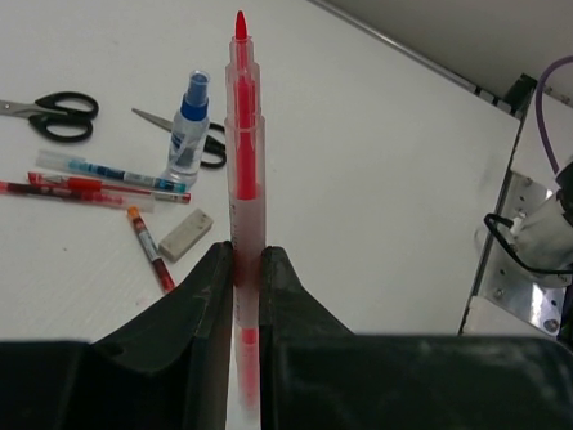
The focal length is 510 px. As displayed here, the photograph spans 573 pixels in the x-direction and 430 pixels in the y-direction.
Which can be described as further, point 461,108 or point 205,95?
point 461,108

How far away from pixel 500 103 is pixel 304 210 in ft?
1.35

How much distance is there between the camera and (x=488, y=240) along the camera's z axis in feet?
1.84

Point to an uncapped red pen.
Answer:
(244,138)

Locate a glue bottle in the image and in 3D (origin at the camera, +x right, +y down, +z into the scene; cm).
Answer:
[189,126], at (-8.3, -7.5, 42.4)

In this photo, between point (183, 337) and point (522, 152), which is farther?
point (522, 152)

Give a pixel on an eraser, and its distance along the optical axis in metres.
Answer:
[187,233], 0.451 metres

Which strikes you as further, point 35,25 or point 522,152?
point 522,152

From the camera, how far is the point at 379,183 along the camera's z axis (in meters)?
0.56

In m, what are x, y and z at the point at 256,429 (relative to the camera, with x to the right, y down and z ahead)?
(-0.023, 0.163, 0.386)

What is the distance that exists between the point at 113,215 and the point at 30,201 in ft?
0.24

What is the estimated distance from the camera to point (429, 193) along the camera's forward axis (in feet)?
1.90

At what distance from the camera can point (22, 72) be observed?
509 millimetres

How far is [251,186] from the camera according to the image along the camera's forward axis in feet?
0.43

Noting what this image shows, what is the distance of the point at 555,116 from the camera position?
2.389ft

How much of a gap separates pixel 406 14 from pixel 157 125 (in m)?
0.44

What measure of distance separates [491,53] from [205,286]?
29.72 inches

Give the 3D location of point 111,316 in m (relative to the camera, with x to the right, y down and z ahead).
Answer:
(-0.141, 0.081, 0.401)

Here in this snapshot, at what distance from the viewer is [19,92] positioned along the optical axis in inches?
19.46

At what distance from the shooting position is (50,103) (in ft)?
1.61
